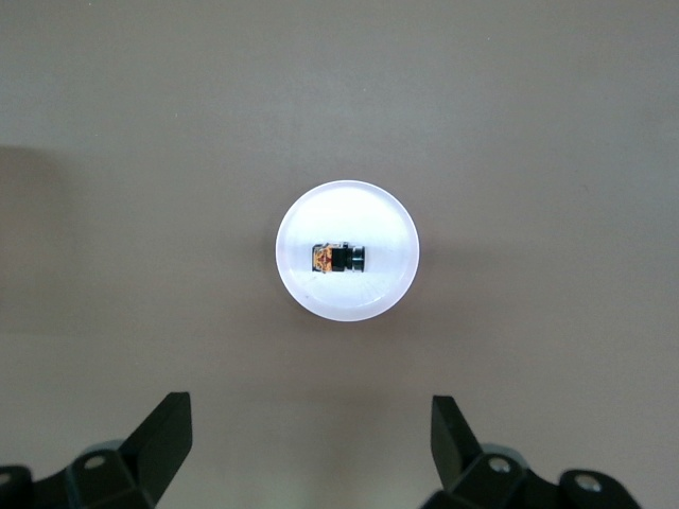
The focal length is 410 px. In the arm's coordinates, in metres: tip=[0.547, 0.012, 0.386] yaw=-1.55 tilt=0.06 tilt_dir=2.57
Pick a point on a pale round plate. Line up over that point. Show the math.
Pale round plate: pixel (354, 212)
Where the gripper would land: (340, 255)
Error right in the picture ≈ 0.018 m
Error up in the picture ≈ 0.054 m
Picture right, in the arm's axes = (cos(yaw), sin(yaw)) = (cos(-1.55), sin(-1.55)) = (0.021, -1.000)
Picture up, in the arm's axes = (-sin(yaw), cos(yaw)) = (1.000, 0.021)
Move = error right × picture right + error up × picture up = 0.018 × (0.021, -1.000) + 0.054 × (1.000, 0.021) = (0.054, -0.017) m
Goal = tip + move = (0.547, 0.012) + (0.054, -0.017) = (0.601, -0.005) m
Length of the move = √(0.054² + (-0.017)²) = 0.057 m
Lined up before the move (within 0.02 m)? 0.057 ≥ 0.02, so no
